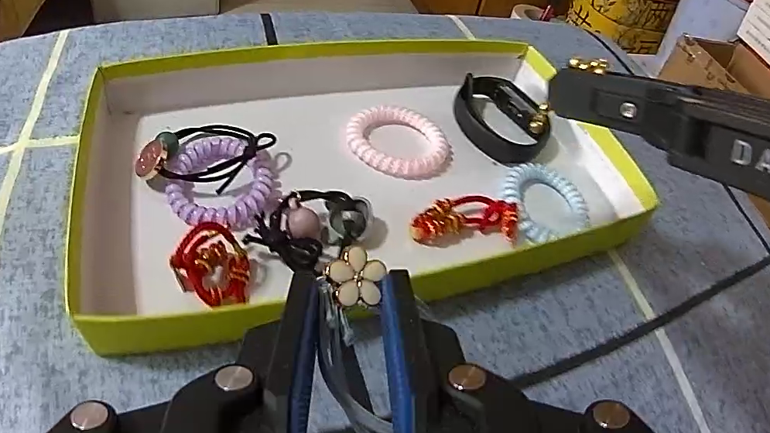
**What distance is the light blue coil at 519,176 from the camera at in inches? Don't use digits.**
Ten inches

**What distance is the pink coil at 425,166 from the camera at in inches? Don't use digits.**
Nine inches

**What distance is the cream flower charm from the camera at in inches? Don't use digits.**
Five inches

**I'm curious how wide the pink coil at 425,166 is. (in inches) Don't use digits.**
Two inches

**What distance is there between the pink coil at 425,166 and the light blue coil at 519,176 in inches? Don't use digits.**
Two inches

